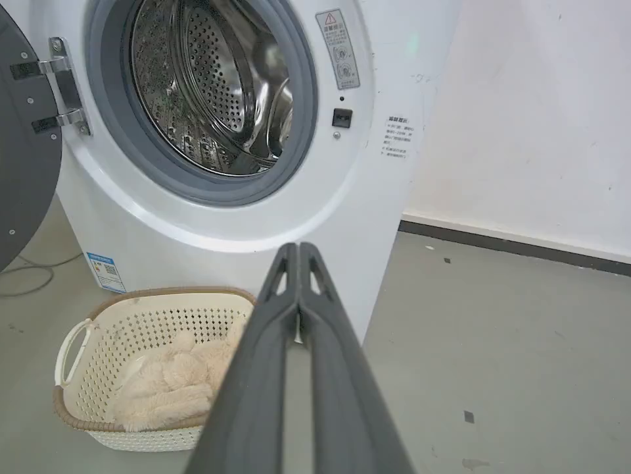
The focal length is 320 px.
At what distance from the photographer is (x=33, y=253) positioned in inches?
32.21

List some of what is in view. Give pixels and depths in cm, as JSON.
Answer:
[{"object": "door", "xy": [29, 141], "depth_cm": 40.6}, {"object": "white wall", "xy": [562, 119], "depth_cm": 76.7}]

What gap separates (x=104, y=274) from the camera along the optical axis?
668mm

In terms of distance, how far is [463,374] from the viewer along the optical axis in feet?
2.185

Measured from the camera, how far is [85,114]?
462mm

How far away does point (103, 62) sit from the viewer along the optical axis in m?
0.418

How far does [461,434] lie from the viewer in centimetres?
57.1

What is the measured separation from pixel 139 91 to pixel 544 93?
0.848m

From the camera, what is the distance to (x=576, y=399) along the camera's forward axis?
0.641m

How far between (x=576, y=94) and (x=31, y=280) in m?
1.370

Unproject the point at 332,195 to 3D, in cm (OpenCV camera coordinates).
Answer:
(2.4, -5.8, 45.5)

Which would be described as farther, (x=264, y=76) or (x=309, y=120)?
(x=264, y=76)

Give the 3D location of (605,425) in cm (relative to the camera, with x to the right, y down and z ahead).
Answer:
(54.0, 35.1, 60.2)

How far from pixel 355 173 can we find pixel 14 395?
71.4cm

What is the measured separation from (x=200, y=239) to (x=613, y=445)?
0.821 m

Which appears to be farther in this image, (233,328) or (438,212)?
(438,212)

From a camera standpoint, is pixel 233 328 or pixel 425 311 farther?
pixel 425 311

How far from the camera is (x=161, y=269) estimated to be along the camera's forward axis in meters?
0.611
